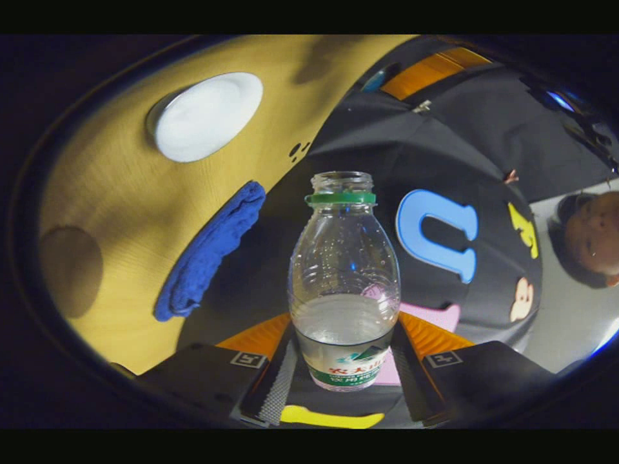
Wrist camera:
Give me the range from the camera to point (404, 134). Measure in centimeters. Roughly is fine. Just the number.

54

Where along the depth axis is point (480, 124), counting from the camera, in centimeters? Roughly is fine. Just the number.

45

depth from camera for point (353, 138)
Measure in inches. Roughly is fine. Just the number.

22

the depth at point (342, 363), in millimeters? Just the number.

101

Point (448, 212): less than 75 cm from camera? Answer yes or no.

Yes.

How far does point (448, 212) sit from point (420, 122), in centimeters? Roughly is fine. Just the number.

35

